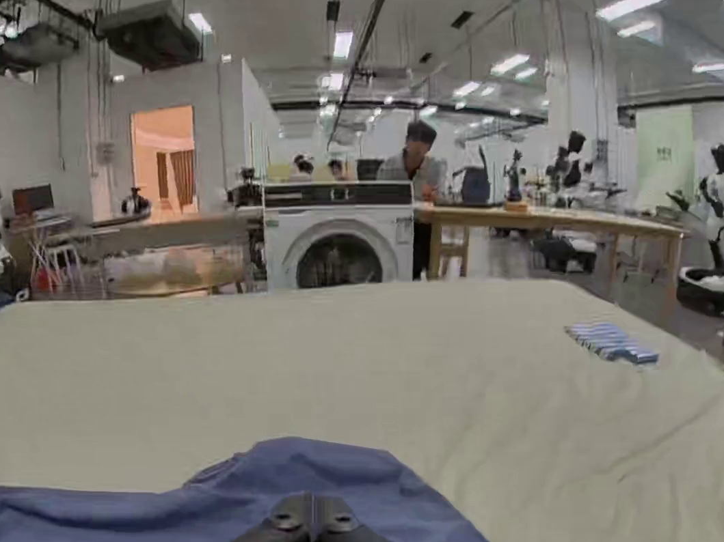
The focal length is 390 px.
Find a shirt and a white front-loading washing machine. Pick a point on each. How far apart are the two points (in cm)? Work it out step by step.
Shirt: pixel (431, 171), depth: about 233.5 cm
White front-loading washing machine: pixel (331, 233), depth: about 146.8 cm
Difference across the image: about 96.4 cm
Depth difference = 233.5 - 146.8 = 86.7 cm
Distance = sqrt(difference across the image^2 + depth difference^2) = sqrt(96.4^2 + 86.7^2) = 129.7 cm
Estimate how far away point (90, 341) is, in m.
0.703
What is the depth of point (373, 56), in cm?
708.5
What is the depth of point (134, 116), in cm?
543.8
